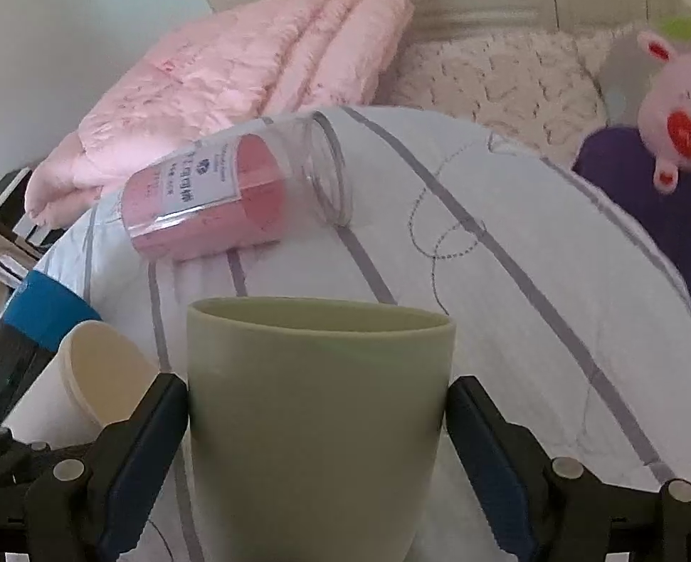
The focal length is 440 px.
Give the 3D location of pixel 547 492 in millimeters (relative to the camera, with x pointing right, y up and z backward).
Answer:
(39, -40, -70)

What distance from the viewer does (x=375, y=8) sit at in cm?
109.7

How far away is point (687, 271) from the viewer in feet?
1.318

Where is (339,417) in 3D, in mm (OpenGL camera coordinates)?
(-1, -29, -91)

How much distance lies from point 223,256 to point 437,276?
13.9cm

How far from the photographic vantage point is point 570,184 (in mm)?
221

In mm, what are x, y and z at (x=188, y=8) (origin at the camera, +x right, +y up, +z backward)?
(-1060, 1891, -2474)

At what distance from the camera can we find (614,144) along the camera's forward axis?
1.349ft

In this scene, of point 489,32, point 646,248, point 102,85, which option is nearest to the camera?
point 646,248

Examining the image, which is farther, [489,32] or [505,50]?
[489,32]

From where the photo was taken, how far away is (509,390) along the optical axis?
168 mm

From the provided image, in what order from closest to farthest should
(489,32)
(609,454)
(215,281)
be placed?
(609,454)
(215,281)
(489,32)

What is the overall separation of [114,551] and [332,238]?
209 millimetres

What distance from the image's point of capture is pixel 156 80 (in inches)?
42.89

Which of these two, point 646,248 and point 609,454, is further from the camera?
point 646,248

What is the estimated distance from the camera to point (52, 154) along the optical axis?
1.045 meters

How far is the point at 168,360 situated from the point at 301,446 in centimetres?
17.2

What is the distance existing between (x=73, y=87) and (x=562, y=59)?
2.541 metres

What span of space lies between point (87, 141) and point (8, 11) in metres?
1.730

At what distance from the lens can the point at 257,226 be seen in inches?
9.49

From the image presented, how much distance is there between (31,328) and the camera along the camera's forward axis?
0.220 meters

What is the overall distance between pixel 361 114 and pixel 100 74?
2670mm
